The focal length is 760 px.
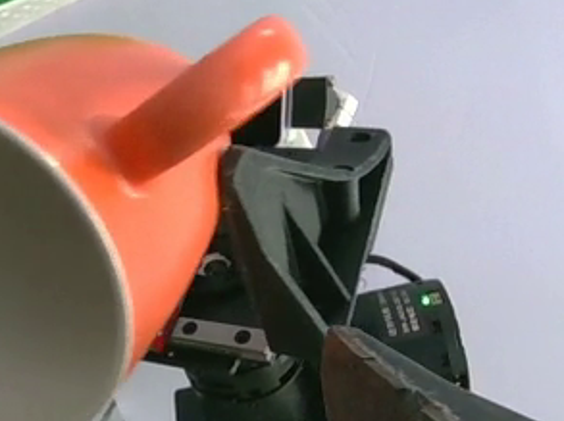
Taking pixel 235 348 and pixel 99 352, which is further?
pixel 235 348

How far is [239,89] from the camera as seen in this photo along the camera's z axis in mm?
145

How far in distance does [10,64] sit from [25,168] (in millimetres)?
22

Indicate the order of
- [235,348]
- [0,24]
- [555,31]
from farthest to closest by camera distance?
[555,31] > [0,24] > [235,348]

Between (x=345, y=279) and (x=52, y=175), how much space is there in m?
0.138

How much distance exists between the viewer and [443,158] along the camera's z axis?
2.392 feet

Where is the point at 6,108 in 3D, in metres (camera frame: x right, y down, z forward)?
(-0.051, -0.019, 0.135)

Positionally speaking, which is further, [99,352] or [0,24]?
[0,24]

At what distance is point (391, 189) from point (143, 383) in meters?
0.323

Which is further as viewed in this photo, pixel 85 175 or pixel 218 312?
pixel 218 312

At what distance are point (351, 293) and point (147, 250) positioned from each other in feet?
0.374

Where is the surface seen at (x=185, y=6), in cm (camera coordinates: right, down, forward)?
(-9.0, -18.7, 69.9)

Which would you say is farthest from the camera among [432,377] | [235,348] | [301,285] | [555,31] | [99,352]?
[555,31]

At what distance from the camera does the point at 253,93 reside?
0.147 m

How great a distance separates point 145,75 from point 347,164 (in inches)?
4.46

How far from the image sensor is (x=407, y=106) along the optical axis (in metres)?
0.720

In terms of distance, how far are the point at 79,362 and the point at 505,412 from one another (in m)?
0.086

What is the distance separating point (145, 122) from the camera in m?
0.145

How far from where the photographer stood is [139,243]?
0.147 metres

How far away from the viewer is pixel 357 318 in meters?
0.335

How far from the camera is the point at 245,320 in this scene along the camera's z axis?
0.272 metres

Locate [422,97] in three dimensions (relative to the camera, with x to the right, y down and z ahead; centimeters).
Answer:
(12.3, -10.2, 71.8)

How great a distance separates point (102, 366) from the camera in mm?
148
